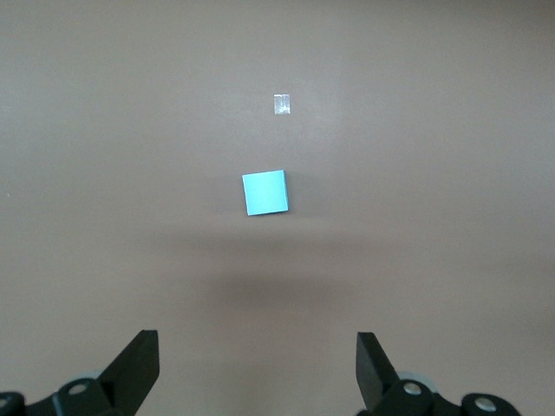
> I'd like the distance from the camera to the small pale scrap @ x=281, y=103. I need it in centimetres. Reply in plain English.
From the viewpoint of this photo, the small pale scrap @ x=281, y=103 is 52.2 centimetres away.
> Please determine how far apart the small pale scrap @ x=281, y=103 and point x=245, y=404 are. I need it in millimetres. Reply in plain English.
The small pale scrap @ x=281, y=103 and point x=245, y=404 are 534 millimetres apart.
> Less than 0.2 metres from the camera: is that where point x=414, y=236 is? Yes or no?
no
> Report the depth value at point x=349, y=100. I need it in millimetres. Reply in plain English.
Relative to the camera, point x=349, y=100 sits at a depth of 519 millimetres.
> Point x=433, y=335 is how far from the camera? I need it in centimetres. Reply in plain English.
The distance between the lens and point x=433, y=335 is 58.5 centimetres.
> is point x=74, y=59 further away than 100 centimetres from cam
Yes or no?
no
